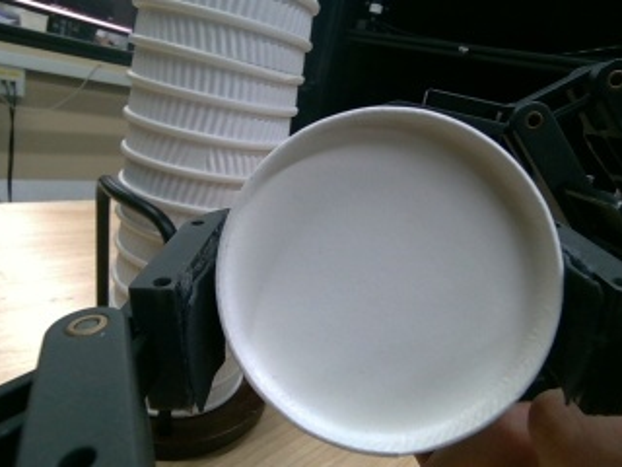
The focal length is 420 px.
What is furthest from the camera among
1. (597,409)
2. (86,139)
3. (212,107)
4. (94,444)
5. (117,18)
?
(117,18)

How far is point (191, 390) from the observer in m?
0.079

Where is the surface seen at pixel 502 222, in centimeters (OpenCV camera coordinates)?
(3.6, -0.2, 7.9)

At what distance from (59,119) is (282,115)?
149.1 cm

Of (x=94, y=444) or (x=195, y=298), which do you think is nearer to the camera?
(x=94, y=444)

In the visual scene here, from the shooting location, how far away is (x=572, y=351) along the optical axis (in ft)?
0.244

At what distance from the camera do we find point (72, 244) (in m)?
0.400

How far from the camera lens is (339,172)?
0.085m

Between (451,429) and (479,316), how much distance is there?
0.021 meters

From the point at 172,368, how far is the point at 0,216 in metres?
0.440

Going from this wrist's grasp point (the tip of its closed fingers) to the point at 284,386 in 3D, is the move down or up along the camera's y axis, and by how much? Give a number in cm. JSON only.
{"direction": "down", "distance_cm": 2.7}

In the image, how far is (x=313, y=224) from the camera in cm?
8.5

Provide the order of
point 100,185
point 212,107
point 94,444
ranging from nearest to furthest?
point 94,444, point 212,107, point 100,185

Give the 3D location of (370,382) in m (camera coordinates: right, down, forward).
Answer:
(0.011, 0.028, 0.079)

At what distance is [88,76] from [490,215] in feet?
5.341

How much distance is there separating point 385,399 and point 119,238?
0.552 feet

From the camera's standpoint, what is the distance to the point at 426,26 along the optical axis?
1.311 meters

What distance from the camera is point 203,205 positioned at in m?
0.183

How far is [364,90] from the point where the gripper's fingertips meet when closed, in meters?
1.470

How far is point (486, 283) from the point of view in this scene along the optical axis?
0.079 metres

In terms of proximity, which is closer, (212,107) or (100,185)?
(212,107)

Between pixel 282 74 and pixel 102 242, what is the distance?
128mm

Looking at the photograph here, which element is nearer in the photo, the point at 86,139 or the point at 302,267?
the point at 302,267

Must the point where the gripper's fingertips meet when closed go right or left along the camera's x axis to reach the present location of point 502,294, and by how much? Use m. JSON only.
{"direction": "right", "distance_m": 0.022}

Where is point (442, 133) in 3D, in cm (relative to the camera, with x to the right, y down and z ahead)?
(2.5, -1.9, 7.9)

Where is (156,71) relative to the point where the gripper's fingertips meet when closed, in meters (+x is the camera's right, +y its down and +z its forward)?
(-0.076, -0.068, 0.061)

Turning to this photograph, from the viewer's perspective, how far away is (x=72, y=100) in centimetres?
141.3
